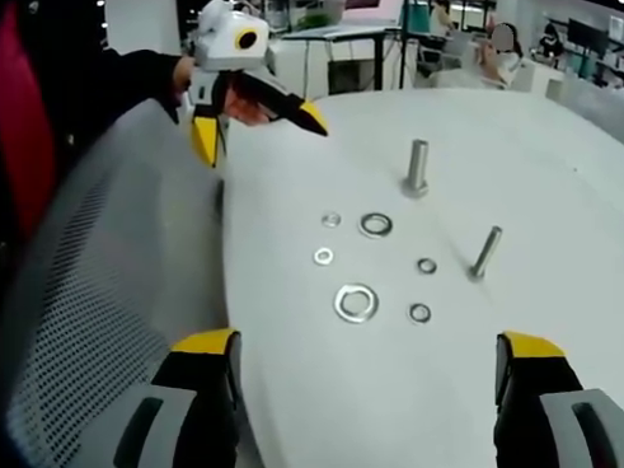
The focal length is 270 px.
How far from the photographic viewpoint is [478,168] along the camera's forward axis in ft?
1.10

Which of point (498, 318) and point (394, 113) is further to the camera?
point (394, 113)

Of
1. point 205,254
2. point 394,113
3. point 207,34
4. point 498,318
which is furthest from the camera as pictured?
point 394,113

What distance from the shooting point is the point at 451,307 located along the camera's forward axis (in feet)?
0.64

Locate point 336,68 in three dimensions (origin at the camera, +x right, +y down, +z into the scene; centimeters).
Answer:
(15.0, -133.1, 187.5)

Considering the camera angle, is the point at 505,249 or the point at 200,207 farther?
the point at 200,207

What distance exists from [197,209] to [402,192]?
0.818 feet

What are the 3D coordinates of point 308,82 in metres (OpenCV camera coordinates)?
(-0.068, -1.194, 1.901)

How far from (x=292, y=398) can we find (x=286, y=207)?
0.21 meters

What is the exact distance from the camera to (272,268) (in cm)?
25.4

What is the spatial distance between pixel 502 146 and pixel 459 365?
41.3 cm

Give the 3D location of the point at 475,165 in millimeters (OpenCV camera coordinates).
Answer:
(242, -101, 339)

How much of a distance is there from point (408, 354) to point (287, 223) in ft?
0.60

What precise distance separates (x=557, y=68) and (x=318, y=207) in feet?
12.96

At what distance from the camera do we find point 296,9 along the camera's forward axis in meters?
3.10

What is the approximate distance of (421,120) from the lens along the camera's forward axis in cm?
47.3

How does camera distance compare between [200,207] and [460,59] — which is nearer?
[200,207]

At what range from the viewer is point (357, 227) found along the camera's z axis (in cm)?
27.7

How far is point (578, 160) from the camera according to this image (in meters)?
0.34

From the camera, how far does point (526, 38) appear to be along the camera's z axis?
2041 millimetres

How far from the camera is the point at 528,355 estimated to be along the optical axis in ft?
0.23

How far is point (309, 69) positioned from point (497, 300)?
6.918ft

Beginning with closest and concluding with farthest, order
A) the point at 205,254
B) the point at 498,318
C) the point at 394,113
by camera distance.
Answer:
the point at 498,318 < the point at 205,254 < the point at 394,113
